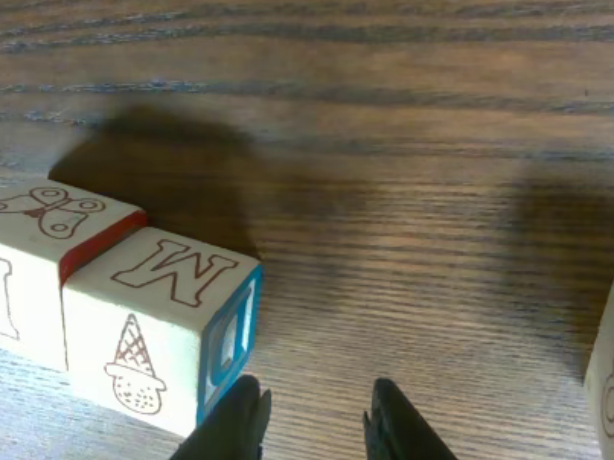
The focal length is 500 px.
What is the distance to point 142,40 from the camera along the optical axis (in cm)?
10.3

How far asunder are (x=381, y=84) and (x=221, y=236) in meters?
0.051

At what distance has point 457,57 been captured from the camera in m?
0.087

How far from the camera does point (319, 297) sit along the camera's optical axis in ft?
0.376

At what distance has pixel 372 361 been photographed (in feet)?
0.384

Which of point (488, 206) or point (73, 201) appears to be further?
point (73, 201)

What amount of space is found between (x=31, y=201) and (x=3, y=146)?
0.081 ft

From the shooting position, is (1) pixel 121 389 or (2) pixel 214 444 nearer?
(2) pixel 214 444

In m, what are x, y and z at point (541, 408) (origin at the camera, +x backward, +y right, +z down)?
(-0.109, 0.052, 0.039)

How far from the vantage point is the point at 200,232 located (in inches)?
4.63

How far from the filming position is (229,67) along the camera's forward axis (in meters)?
0.100

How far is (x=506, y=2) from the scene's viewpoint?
81mm

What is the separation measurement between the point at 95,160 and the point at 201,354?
5.7 centimetres

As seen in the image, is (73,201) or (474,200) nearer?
(474,200)

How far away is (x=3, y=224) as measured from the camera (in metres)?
0.103

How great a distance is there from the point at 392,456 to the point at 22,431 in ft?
0.515

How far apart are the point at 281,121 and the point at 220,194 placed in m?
0.023

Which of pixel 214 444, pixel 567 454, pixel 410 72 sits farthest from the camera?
pixel 567 454

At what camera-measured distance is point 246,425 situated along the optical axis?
0.078 m

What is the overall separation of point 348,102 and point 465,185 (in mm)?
28

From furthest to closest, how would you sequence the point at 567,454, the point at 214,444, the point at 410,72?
the point at 567,454
the point at 410,72
the point at 214,444

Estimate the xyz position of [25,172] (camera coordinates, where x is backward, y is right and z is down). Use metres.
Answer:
(-0.127, -0.073, -0.015)

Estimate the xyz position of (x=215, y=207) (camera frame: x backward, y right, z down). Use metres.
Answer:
(-0.114, -0.021, -0.005)
